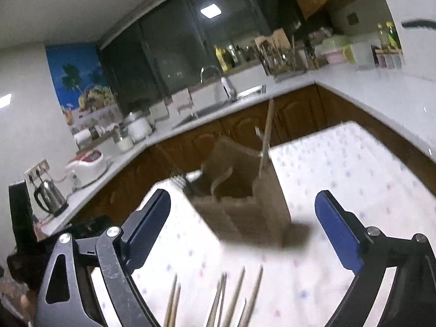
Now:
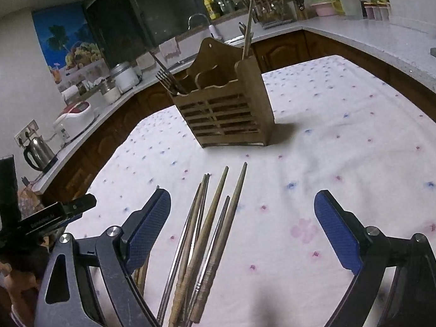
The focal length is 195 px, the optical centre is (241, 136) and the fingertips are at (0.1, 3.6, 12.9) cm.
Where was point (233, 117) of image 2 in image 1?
[249, 223]
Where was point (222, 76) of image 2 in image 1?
[239, 179]
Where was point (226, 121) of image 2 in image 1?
[242, 225]
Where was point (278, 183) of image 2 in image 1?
[292, 290]
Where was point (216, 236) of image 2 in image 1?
out of view
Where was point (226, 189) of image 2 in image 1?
[243, 293]
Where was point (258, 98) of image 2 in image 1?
[274, 208]
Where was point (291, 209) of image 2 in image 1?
[302, 316]
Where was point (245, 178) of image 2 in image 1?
[261, 283]
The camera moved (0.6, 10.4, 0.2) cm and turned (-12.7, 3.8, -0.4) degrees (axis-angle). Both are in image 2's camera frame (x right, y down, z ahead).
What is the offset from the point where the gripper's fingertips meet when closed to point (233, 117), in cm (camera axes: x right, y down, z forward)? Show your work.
Match in image 1: (249, 223)
Lens distortion: too large to triangulate
Estimated depth ≈ 30.0 cm
Right of the camera ≈ -1.3 cm
Down from the camera ≈ -3.1 cm
Offset = (right, down, depth) − fingertips = (-1.3, -3.1, 30.0) − (0.1, 3.6, 12.9) = (-1.4, -6.7, 17.1) cm
Is that point where the fingertips would close? no
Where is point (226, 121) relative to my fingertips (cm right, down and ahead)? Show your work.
Match in image 1: (242, 225)
Lens distortion: too large to triangulate
Estimated depth ≈ 31.1 cm
Right of the camera ≈ -2.5 cm
Down from the camera ≈ -2.5 cm
Offset = (right, down, depth) − fingertips = (-2.5, -2.5, 31.1) − (0.1, 3.6, 12.9) = (-2.6, -6.1, 18.2) cm
Is that point where the fingertips would close? no
